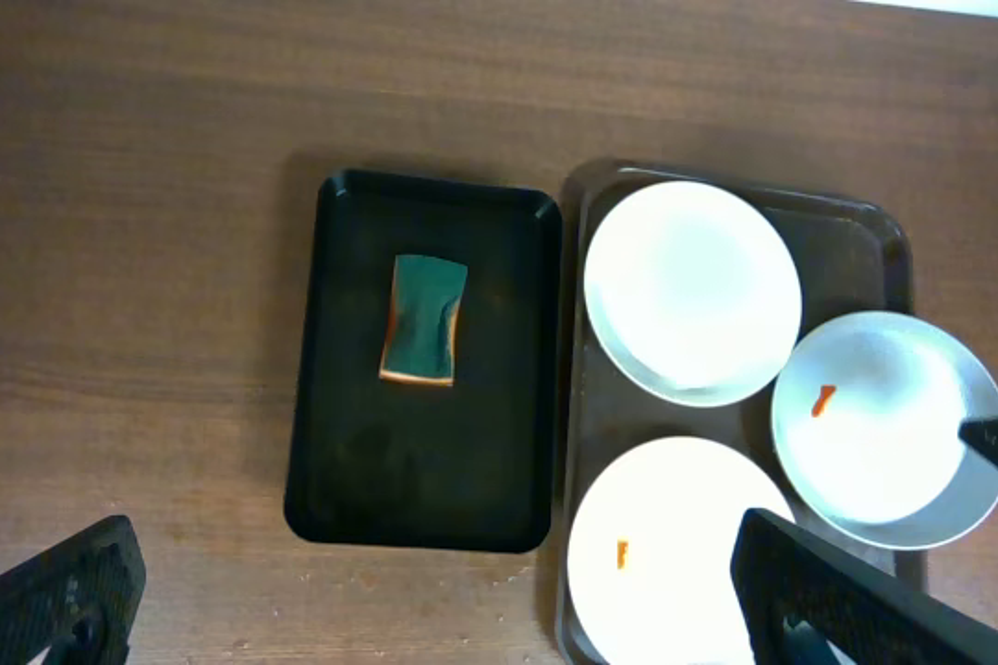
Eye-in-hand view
Where does the sponge sit laterally compared with the fingertips? Roughly is fine.
Answer: 11 mm to the left
Is the black tray seen at column 422, row 471 on the gripper's right or left side?
A. left
B. right
Answer: A
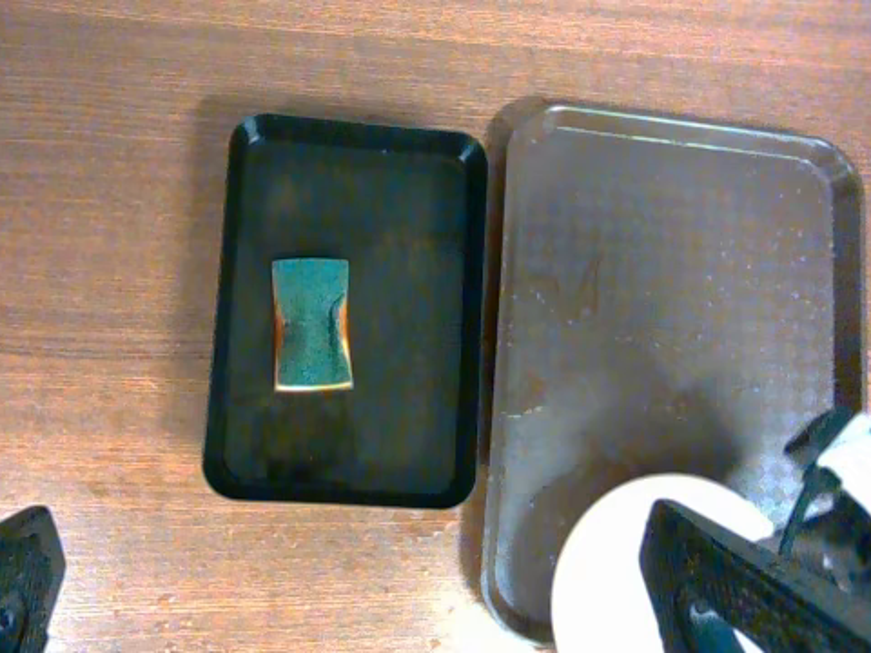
Where does the green sponge sit laterally compared with the fingertips?
A. 33 mm to the right
B. 33 mm to the left
Answer: B
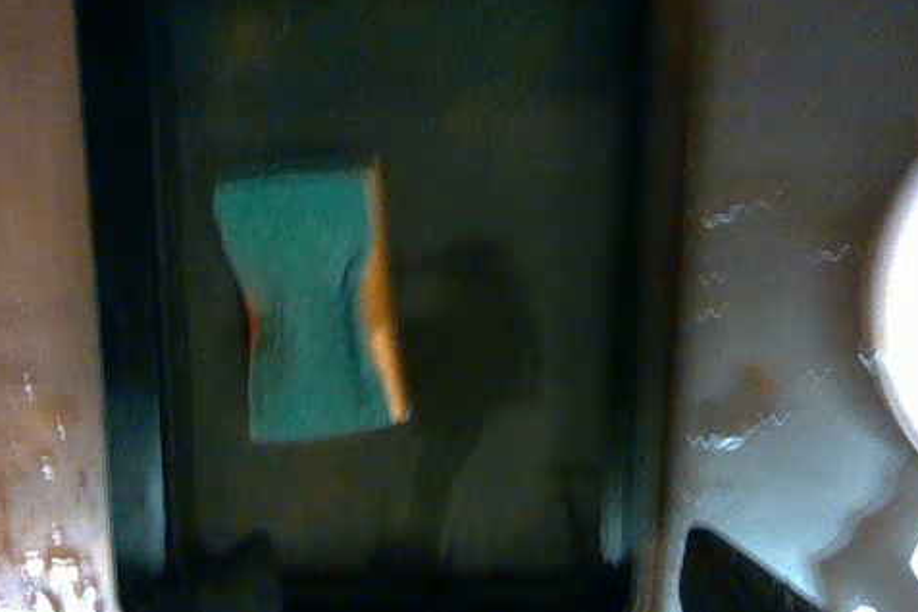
Where does the black tray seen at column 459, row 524 sit laterally compared with the fingertips? Roughly is fine.
Answer: 11 mm to the left
